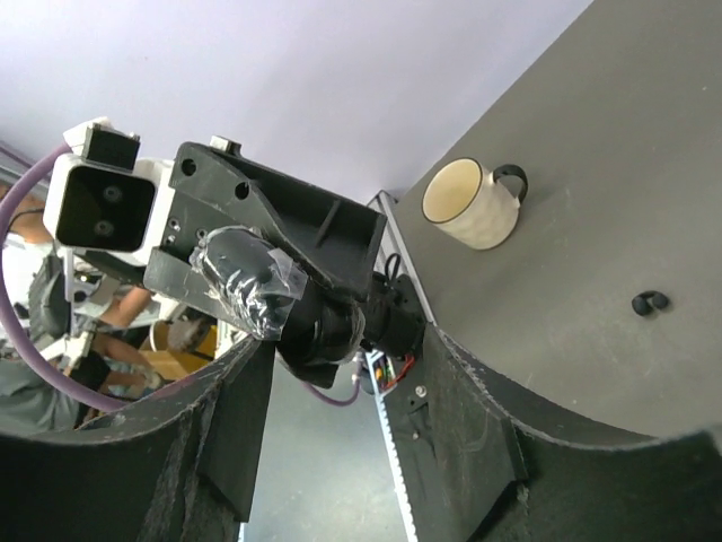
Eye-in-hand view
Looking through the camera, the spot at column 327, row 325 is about 0.134m away.
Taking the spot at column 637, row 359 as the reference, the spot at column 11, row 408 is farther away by 1.874m.
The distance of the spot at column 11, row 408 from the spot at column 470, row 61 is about 2.725m.
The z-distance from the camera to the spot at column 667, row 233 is 0.402m.
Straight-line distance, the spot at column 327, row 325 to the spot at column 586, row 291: 0.386m.
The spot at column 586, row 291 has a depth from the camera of 0.440m.
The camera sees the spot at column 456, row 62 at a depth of 0.658m.
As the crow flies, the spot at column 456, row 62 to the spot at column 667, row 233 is 0.403m.
